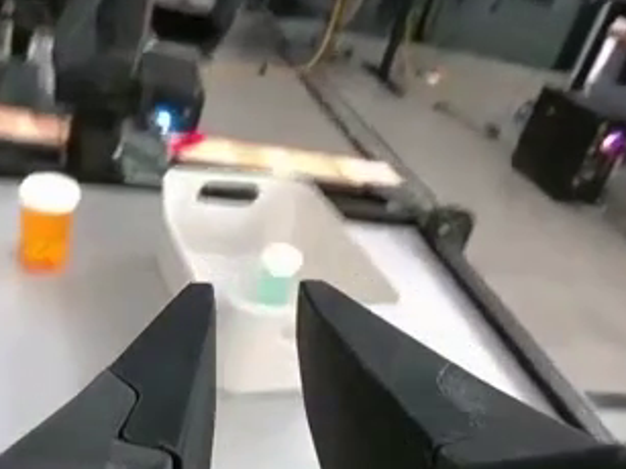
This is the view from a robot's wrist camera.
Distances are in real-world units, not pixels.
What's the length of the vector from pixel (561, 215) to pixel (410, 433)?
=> 11.4 feet
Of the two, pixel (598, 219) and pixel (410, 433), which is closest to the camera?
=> pixel (410, 433)
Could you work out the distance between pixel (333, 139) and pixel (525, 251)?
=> 3.2 feet
